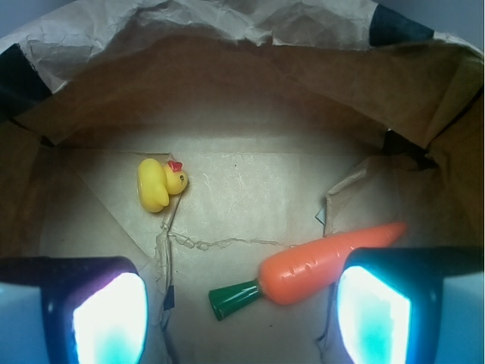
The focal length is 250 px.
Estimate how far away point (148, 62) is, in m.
0.129
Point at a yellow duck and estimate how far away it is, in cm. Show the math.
Location: (161, 181)
Edge pixels: (138, 185), (186, 185)
Size in the image = 186 − 138 = 48 px
True size ≈ 2.9 cm
Depth = focal length × true size ÷ size in the image = 250 × 2.9 ÷ 48 = 15.1 cm
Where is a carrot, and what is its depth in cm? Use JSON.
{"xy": [300, 271], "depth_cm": 13.8}
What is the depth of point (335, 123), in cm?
17.0
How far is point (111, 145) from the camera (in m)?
0.172
